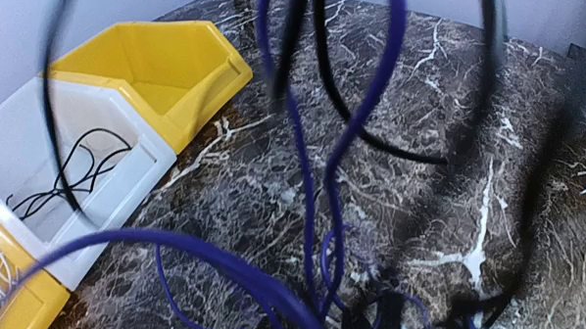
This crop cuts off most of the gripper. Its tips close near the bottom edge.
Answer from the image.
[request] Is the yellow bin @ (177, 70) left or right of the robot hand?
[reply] Relative to the end effector, the yellow bin @ (177, 70) falls on the left.
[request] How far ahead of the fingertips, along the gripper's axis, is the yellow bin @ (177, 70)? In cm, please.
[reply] Only counting the approach direction, the yellow bin @ (177, 70) is forward of the fingertip plane by 27.4cm.
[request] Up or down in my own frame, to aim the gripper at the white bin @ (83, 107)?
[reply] To aim directly at the white bin @ (83, 107), the end effector must shift, in its own frame, up.
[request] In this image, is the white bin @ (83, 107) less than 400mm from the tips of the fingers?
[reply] yes
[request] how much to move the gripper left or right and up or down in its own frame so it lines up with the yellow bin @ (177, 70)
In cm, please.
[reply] To line the gripper up with the yellow bin @ (177, 70) in its own frame, it should move 13.9cm to the left and 2.9cm up.
